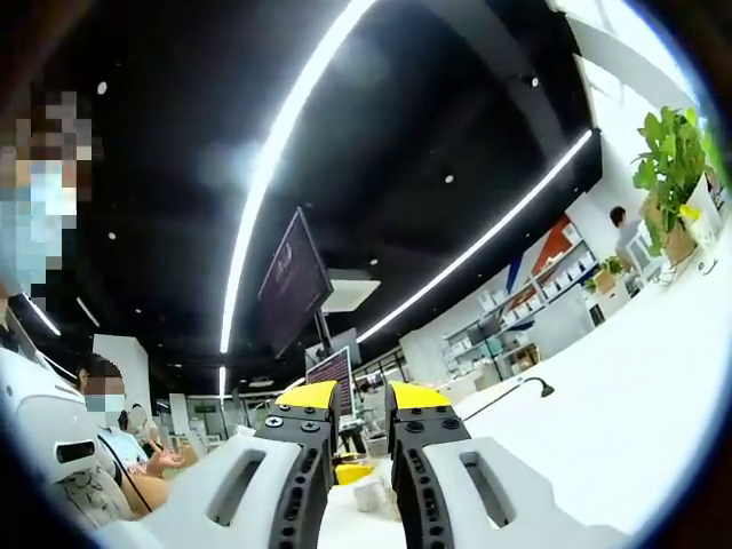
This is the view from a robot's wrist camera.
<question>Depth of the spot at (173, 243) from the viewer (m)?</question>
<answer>about 2.032 m</answer>
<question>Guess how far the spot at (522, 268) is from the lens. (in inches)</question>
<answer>about 174.6 in</answer>
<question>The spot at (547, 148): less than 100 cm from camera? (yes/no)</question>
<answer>no</answer>
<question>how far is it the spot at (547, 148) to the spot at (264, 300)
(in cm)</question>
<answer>about 382.8 cm</answer>
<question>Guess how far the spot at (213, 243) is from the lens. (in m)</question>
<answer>about 2.269 m</answer>
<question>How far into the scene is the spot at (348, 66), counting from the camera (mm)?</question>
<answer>about 1326 mm</answer>
